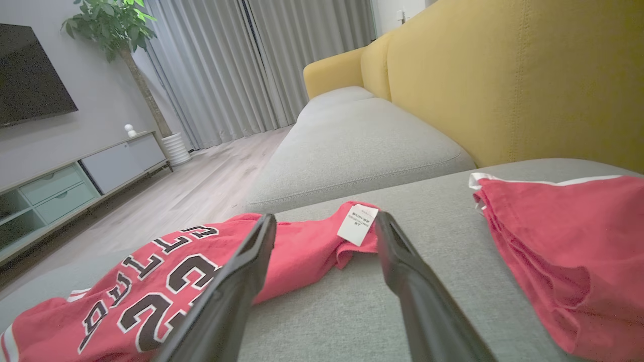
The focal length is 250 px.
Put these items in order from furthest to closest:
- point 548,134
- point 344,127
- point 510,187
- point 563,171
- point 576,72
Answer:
point 344,127, point 548,134, point 576,72, point 563,171, point 510,187

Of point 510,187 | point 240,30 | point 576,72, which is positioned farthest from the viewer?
point 240,30

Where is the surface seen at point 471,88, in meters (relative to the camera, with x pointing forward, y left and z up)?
(0.529, -0.323, 0.244)

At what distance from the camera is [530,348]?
148 millimetres

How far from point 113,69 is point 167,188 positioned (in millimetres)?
1667

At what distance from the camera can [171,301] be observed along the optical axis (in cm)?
21.5

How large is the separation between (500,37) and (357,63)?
2246 mm

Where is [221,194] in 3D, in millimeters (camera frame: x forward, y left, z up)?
(1715, 698, 44)

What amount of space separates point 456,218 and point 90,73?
3.507 meters

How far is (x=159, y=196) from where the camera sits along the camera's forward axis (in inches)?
82.33

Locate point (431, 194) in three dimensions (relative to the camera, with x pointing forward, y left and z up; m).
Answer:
(0.342, -0.151, 0.009)

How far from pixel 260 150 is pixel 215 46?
1.765 m

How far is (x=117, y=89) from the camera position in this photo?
266.9 cm

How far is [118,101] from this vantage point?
2650 millimetres

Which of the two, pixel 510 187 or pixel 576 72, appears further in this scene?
pixel 576 72

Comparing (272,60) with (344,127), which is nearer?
(344,127)

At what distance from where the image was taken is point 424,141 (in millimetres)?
597

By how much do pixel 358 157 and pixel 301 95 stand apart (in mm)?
3127

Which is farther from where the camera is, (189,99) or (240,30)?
(189,99)

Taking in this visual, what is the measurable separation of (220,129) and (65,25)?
6.051 feet

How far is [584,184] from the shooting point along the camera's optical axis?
0.213m

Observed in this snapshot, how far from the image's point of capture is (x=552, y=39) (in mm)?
370

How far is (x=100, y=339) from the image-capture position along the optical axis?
19.4 cm
